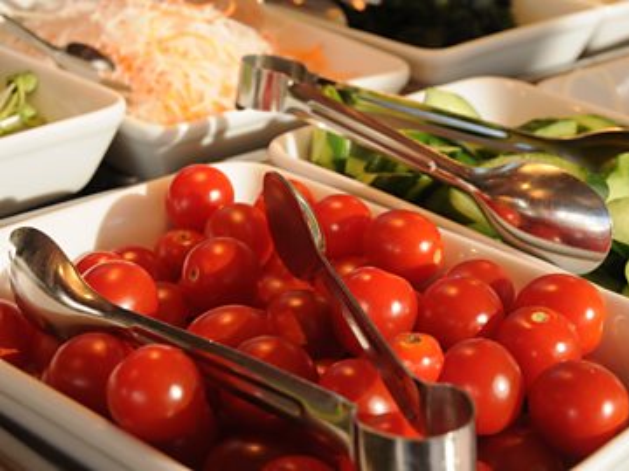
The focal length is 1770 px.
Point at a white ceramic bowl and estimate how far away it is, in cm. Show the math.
Location: (248, 124)
Edge pixels: (116, 166), (381, 51)
Size in pixels = √((381 - 116)² + (166 - 51)²) = 289 px
Actual size ≈ 11.6 cm
Distance = focal length × actual size / size in pixels = 1770 × 11.6 / 289 = 71.0 cm
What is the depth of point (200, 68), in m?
0.761
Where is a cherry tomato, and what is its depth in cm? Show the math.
Location: (158, 395)
Edge pixels: (114, 368), (201, 424)
Size in pixels = √((201 - 114)² + (424 - 368)²) = 103 px
Actual size ≈ 2.9 cm
Distance = focal length × actual size / size in pixels = 1770 × 2.9 / 103 = 49.8 cm
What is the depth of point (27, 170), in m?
0.656
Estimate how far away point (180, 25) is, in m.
0.795
